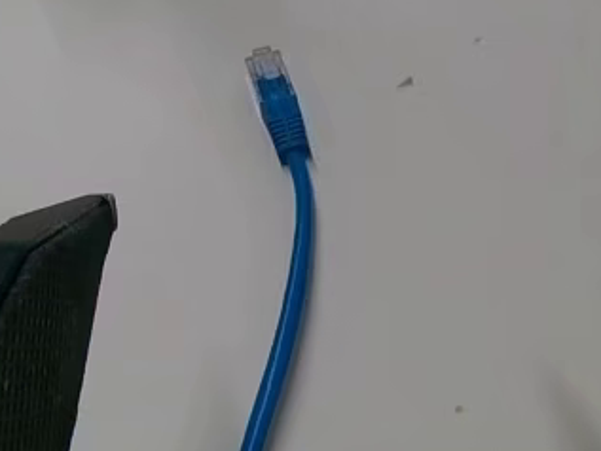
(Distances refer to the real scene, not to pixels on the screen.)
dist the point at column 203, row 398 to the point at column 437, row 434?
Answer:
about 5 centimetres
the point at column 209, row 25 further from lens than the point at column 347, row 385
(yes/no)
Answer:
yes
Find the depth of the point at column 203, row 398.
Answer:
about 18 centimetres
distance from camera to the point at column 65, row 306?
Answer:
about 8 centimetres
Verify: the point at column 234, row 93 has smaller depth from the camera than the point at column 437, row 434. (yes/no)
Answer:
no
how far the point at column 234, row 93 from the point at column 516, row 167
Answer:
about 9 centimetres
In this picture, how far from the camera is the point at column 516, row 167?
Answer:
about 22 centimetres
